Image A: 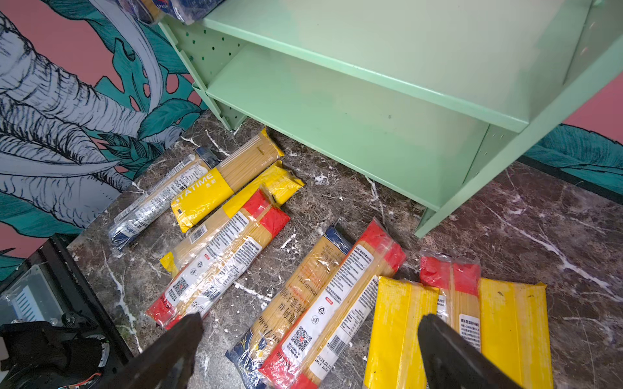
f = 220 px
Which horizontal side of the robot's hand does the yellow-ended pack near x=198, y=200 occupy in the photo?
left
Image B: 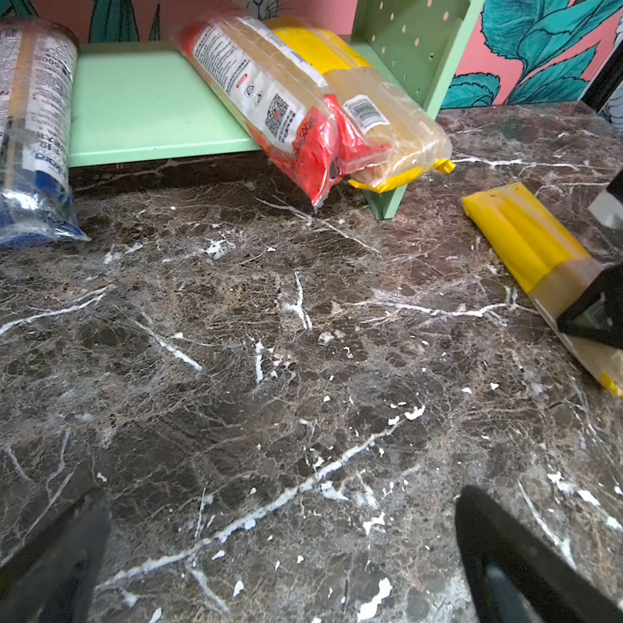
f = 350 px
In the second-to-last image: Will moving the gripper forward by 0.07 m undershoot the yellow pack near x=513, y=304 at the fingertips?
yep
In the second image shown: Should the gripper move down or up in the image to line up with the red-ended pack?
up
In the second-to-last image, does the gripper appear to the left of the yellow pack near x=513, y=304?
yep
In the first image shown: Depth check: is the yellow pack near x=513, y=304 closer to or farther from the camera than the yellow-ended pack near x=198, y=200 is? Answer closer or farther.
closer
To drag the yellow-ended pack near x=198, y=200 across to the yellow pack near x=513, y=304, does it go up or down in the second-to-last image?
down
